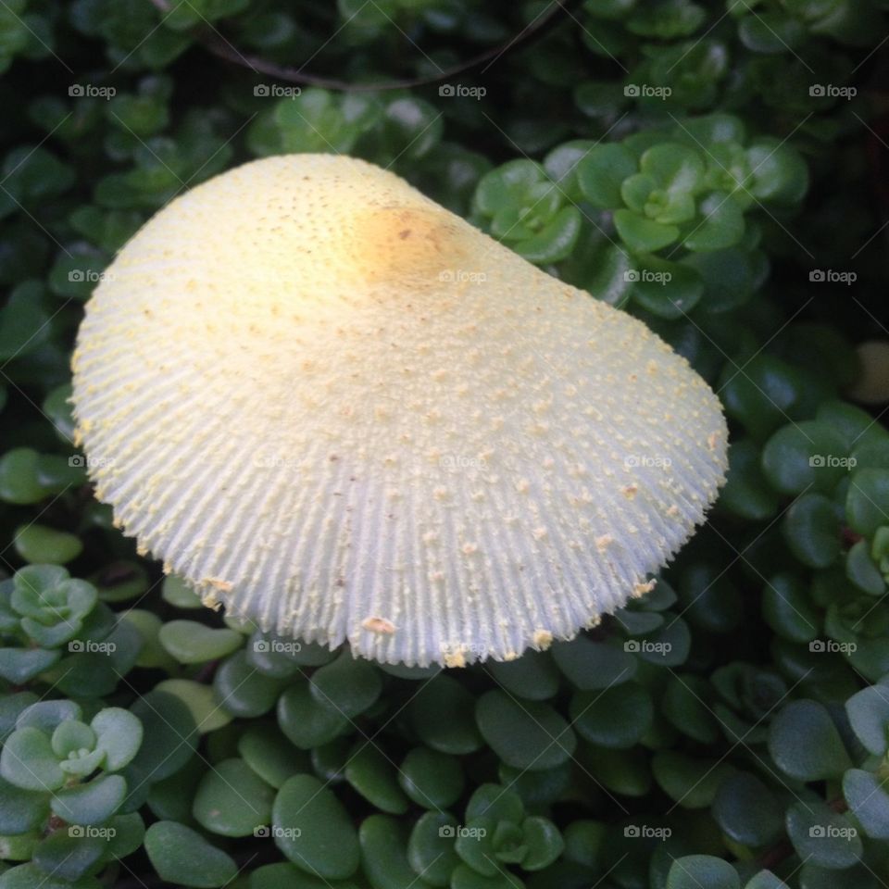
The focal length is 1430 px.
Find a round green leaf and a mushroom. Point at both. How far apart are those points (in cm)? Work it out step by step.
Round green leaf: at (315, 829), depth ≈ 14.5 cm
Mushroom: at (382, 419), depth ≈ 13.3 cm
Difference in the image plane ≈ 4.2 cm
Depth difference = 14.5 − 13.3 = 1.2 cm
Straight-line distance = √(difference in the image plane² + depth difference²) = √(4.2² + 1.2²) = 4.4 cm
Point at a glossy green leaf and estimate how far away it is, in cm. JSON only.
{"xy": [524, 732], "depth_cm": 15.2}
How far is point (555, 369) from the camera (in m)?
0.140
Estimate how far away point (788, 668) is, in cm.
15.9
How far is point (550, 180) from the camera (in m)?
0.171
